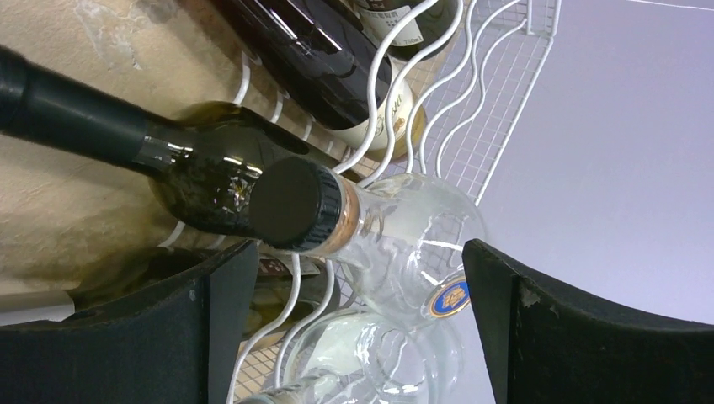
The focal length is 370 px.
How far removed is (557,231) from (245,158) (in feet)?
1.305

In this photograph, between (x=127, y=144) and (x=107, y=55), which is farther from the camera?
(x=107, y=55)

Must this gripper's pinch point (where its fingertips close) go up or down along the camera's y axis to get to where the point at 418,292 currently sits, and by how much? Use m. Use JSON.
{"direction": "down", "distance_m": 0.028}

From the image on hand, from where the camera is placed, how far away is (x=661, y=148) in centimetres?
44.1

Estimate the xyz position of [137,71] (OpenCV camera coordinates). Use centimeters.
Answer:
(-12.0, -7.3, 19.2)

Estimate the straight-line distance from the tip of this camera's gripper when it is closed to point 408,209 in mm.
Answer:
47

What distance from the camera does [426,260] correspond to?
0.185m

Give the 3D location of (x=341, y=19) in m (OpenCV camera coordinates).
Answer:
(-0.013, -0.111, 0.214)

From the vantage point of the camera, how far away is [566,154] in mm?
473

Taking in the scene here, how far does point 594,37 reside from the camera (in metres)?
0.513

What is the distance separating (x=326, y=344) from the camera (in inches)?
8.58

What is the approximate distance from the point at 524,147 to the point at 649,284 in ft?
0.703

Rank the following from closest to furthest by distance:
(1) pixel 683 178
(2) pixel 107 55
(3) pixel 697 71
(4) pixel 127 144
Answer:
(4) pixel 127 144, (2) pixel 107 55, (1) pixel 683 178, (3) pixel 697 71

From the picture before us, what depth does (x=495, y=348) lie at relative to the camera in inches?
4.50

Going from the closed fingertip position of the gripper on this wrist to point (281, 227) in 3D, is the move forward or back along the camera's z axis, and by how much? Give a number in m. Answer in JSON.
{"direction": "back", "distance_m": 0.041}

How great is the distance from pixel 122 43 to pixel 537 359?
222 millimetres

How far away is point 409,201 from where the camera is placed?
19.0 cm

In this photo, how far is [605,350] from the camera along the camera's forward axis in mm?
62

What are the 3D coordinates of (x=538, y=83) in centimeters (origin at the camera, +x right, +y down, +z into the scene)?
(24.8, -17.7, 51.5)

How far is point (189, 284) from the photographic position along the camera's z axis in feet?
0.309

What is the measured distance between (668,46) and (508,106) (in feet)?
0.712

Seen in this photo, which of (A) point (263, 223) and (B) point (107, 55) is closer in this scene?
(A) point (263, 223)

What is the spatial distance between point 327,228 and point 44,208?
0.166m

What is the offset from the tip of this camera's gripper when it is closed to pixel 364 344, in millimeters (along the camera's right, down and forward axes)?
(2, 66, 67)

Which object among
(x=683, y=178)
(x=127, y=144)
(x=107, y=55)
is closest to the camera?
(x=127, y=144)

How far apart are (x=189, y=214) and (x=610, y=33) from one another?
0.596m

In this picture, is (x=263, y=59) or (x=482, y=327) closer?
(x=482, y=327)
